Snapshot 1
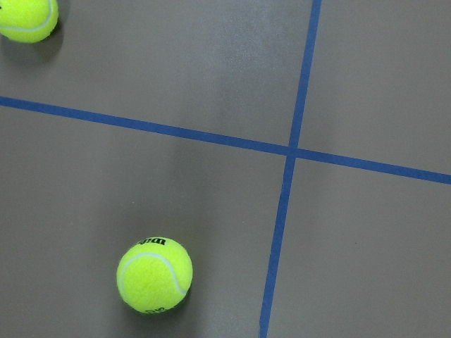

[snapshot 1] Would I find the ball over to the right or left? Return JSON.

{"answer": "left"}

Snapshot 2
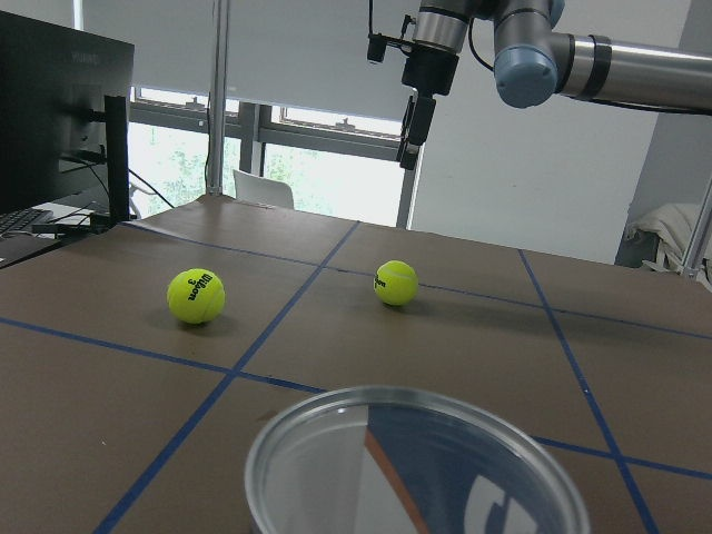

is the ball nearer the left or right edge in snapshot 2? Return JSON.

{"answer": "left"}

